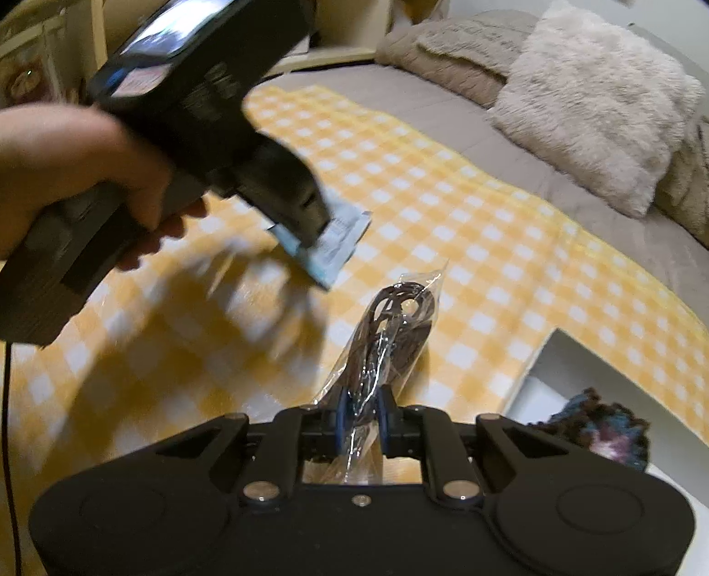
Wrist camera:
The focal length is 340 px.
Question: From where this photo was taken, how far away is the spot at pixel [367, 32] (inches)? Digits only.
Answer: 29

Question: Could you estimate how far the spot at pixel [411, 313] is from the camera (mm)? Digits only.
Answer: 162

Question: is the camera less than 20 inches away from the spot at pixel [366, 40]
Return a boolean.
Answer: false

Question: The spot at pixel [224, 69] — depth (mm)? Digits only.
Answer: 94

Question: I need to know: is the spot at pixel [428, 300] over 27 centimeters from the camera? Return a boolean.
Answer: false

